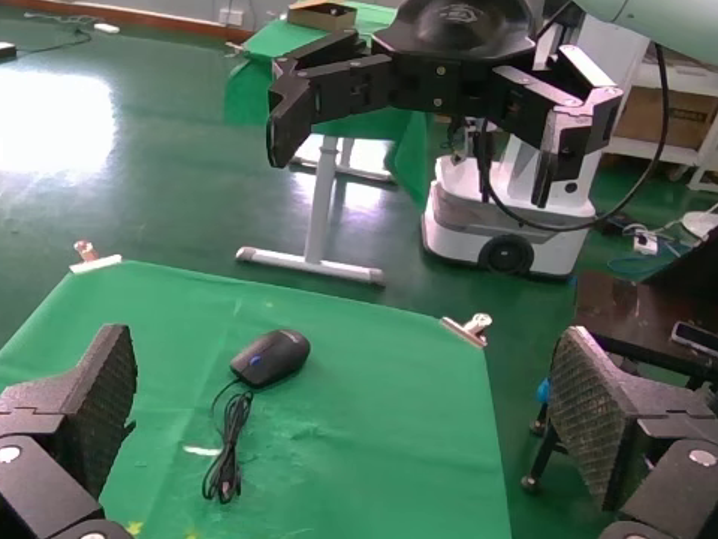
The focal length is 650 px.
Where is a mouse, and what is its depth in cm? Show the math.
Pixel: (268, 361)
Opposite edges: (239, 379), (303, 337)
Span in pixels = √((303 − 239)² + (379 − 337)²) = 77 px
Physical span ≈ 9.3 cm
Distance = focal length × physical span ÷ span in pixels = 650 × 9.3 ÷ 77 = 78.5 cm
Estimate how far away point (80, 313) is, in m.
0.81
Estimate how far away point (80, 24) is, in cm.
439.2
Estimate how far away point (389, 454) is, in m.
0.68
